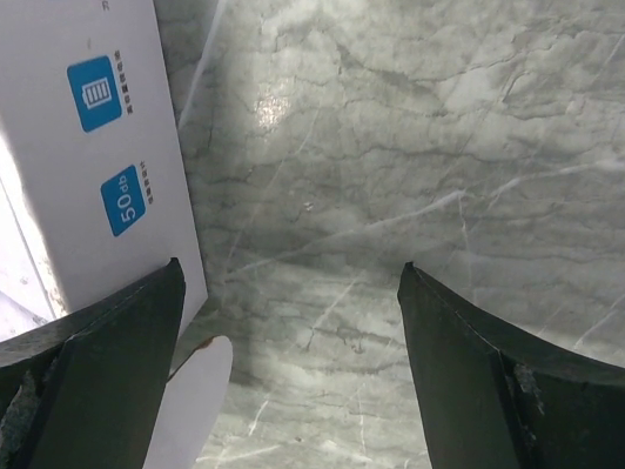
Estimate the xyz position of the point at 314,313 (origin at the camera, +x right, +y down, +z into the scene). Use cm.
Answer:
(0.1, 2.9, 17.2)

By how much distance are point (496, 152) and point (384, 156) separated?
30mm

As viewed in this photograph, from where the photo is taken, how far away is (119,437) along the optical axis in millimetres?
102

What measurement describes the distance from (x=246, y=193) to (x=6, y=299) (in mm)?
73

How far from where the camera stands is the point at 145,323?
0.12 meters

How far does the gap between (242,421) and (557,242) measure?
0.16m

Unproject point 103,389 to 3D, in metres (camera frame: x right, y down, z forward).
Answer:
(-0.042, 0.032, 0.094)

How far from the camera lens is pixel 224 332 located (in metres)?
0.19

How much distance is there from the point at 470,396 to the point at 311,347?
9.9 centimetres

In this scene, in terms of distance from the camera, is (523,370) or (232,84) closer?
(523,370)

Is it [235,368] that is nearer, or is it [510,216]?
[510,216]

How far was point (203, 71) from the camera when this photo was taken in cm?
13.5

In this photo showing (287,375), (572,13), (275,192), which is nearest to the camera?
(572,13)

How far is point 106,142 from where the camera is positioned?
4.51 inches

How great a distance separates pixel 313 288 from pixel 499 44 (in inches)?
3.80

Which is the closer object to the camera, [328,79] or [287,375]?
[328,79]

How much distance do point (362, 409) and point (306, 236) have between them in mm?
82

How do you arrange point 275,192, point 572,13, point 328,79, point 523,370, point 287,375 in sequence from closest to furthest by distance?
point 523,370
point 572,13
point 328,79
point 275,192
point 287,375

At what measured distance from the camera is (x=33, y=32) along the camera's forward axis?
0.09 m

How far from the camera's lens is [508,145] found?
0.12 m

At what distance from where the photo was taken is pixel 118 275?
12.5cm

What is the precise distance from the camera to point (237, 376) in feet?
0.67

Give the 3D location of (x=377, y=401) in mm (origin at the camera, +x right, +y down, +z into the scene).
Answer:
(26, 66, 186)
